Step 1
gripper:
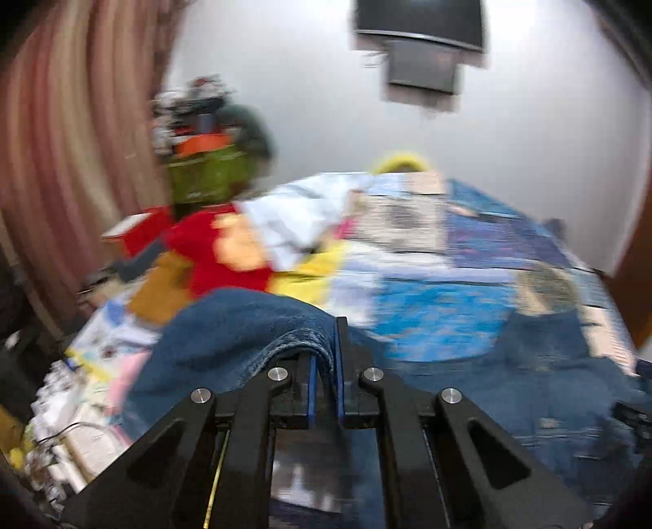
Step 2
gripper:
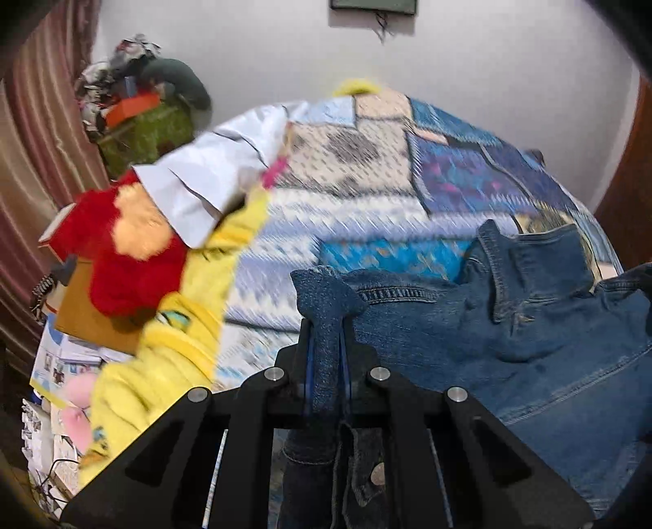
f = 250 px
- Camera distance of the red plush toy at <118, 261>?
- 10.4 inches
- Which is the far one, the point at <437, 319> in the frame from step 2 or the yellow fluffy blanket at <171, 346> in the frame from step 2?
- the yellow fluffy blanket at <171, 346> in the frame from step 2
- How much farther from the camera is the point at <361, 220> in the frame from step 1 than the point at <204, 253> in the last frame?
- 10.8 inches
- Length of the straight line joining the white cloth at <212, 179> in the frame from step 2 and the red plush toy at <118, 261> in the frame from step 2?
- 8.2 inches
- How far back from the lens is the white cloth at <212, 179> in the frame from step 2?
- 15.1 inches
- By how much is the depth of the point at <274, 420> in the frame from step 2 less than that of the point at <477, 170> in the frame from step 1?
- 47.3 inches
